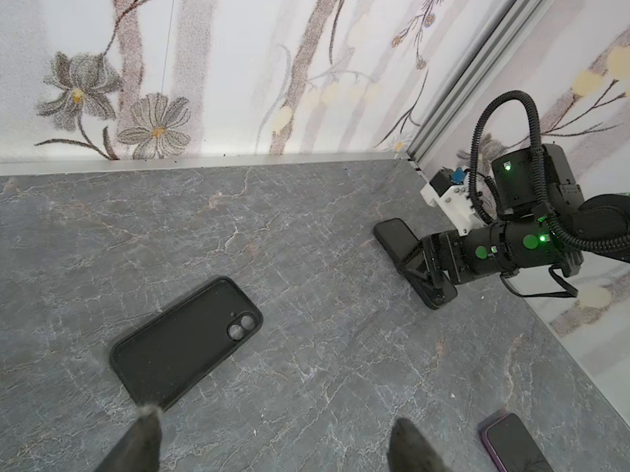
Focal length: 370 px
need distance the point at 350,460 to the empty black phone case at pixel 187,343
19.4 cm
need distance the point at 368,92 to the point at 338,322
41.4 cm
The empty black phone case at pixel 187,343 is how far from the camera?
36.4 cm
Find the distance between the point at 461,340 and the point at 277,406.
30.4 cm
